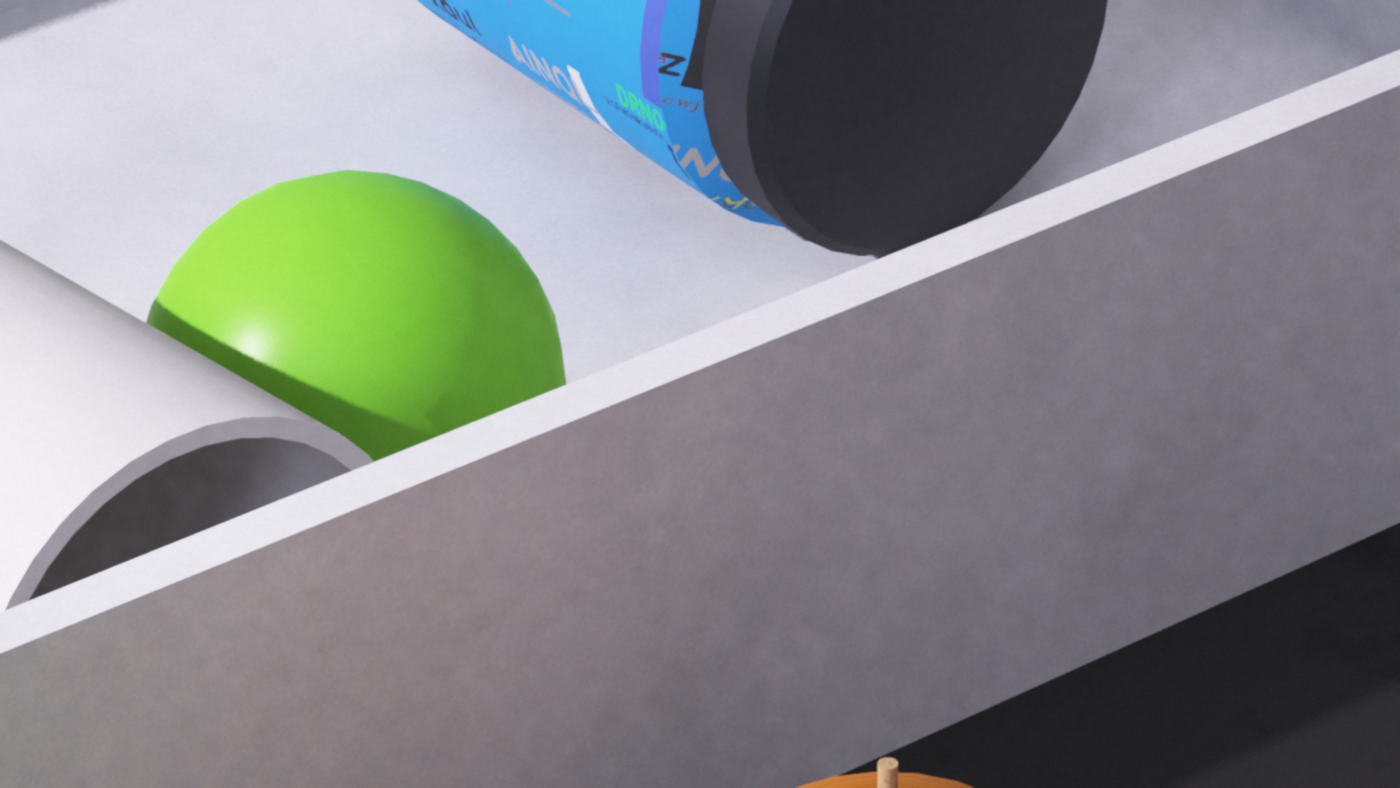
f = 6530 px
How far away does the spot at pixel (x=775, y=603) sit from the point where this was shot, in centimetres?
87.9
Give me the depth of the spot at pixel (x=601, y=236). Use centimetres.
101.9
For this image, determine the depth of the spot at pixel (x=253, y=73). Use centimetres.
106.4
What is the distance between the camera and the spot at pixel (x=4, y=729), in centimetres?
80.3
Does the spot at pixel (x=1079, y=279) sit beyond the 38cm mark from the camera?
yes
